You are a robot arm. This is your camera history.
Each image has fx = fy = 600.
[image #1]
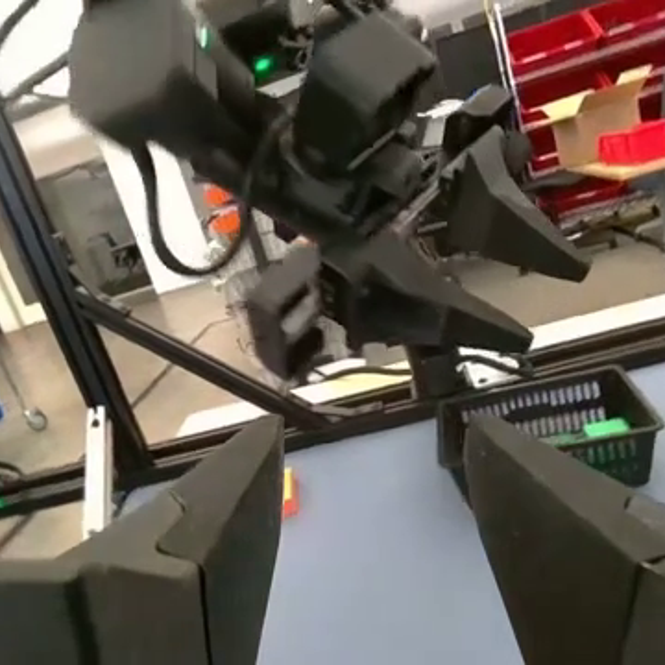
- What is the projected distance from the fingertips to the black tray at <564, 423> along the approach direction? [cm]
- Approx. 34.0 cm.
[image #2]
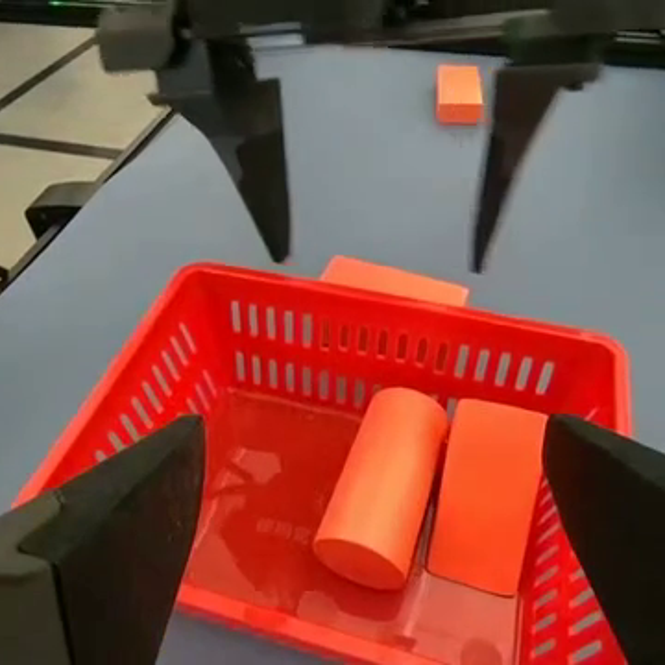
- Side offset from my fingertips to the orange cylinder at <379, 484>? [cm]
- 0.8 cm right.
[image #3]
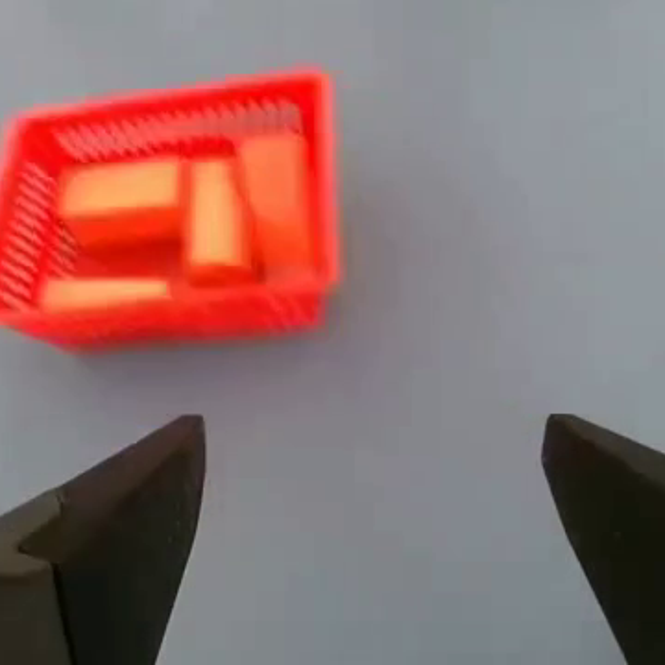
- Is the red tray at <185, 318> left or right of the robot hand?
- Left.
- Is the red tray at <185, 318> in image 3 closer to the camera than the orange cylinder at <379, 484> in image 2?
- No.
